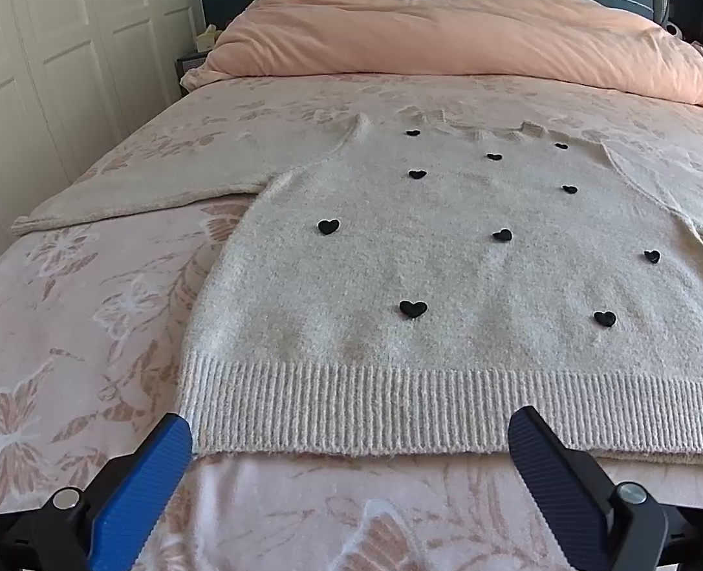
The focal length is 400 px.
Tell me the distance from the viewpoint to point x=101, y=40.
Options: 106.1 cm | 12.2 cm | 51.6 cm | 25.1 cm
106.1 cm
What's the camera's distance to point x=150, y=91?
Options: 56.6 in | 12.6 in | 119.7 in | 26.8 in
56.6 in
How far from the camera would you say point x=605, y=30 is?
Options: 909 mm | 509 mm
909 mm
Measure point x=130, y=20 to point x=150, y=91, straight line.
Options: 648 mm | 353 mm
353 mm
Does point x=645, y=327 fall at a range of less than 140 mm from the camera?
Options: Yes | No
No
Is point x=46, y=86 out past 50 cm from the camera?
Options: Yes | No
Yes
